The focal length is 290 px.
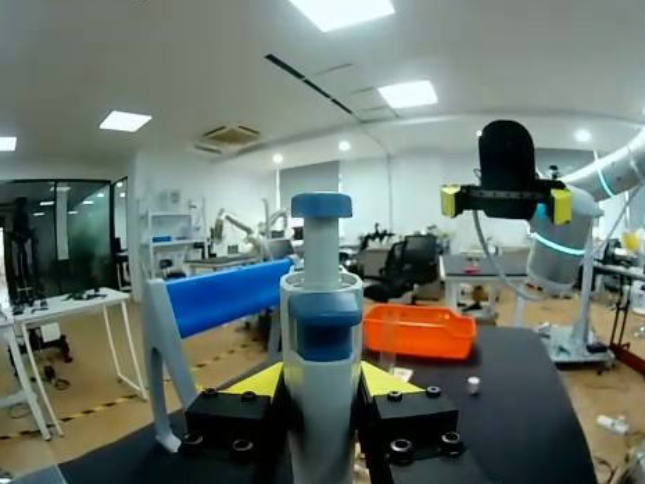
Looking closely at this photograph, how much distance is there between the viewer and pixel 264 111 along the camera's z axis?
11.524 ft

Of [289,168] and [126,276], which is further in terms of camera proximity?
[289,168]

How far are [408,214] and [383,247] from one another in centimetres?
148.4

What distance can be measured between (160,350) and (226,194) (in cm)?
581.7

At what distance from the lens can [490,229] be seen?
4779 mm

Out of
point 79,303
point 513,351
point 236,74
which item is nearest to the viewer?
point 513,351

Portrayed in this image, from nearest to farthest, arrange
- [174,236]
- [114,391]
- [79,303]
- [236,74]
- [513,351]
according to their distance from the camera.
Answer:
[513,351]
[79,303]
[114,391]
[236,74]
[174,236]

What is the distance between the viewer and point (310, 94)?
10.281 feet

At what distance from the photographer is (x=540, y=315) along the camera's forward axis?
9.197 ft

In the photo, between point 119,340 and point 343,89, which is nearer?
point 119,340

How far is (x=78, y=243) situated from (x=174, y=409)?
184.64 inches

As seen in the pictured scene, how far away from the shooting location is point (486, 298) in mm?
3515

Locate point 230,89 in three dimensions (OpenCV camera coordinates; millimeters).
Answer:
(-981, -1665, 2779)

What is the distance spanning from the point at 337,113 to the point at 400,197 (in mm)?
2377

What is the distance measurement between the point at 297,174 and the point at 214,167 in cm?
186.3

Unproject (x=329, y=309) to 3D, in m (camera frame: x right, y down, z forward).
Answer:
(0.002, 0.016, 0.070)

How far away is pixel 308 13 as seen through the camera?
1.600m

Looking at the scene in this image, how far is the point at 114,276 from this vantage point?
4.821 m

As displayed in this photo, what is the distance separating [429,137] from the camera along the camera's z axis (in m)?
4.557

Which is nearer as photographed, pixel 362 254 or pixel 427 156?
pixel 362 254

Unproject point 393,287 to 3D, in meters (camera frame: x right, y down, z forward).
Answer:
(0.637, 0.409, 2.577)

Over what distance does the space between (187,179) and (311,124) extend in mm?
2519

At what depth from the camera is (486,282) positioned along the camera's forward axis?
173.5 cm
